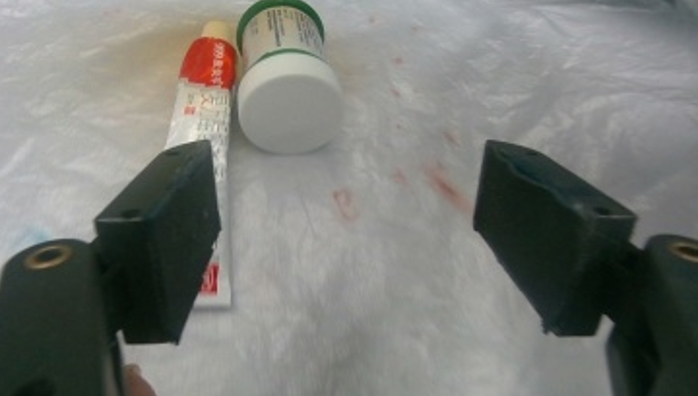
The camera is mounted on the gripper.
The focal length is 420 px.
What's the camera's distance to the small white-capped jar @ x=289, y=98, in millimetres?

About 151 millimetres

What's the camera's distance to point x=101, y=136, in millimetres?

About 160 millimetres

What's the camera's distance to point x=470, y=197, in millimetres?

About 176 millimetres

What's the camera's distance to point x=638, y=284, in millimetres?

About 74 millimetres

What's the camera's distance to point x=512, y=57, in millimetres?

About 241 millimetres

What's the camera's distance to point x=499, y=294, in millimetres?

About 152 millimetres

